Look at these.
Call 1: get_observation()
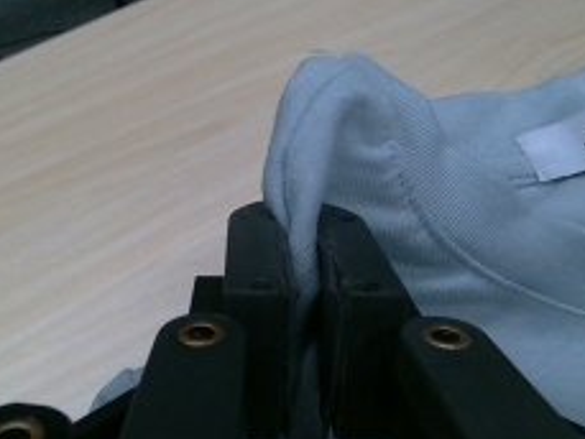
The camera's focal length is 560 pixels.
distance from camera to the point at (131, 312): 8.6 inches
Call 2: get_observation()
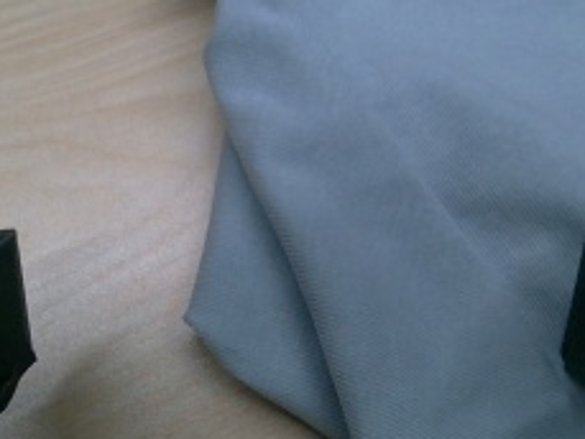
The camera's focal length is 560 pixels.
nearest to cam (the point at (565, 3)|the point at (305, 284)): the point at (305, 284)
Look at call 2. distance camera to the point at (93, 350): 4.0 inches
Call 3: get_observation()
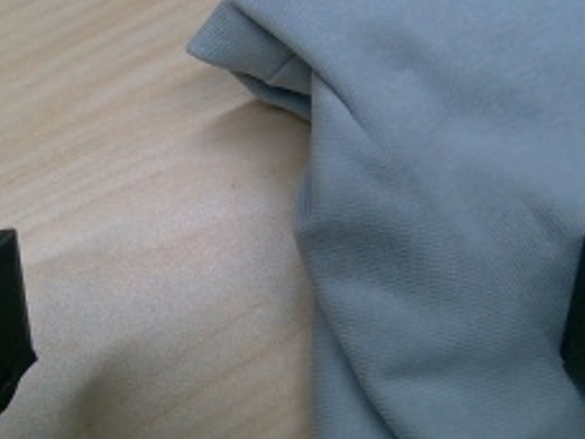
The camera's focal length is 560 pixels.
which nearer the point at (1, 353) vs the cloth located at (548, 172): the point at (1, 353)
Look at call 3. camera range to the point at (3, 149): 5.0 inches
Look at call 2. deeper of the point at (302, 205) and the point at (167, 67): the point at (167, 67)
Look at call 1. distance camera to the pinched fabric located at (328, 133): 4.3 inches
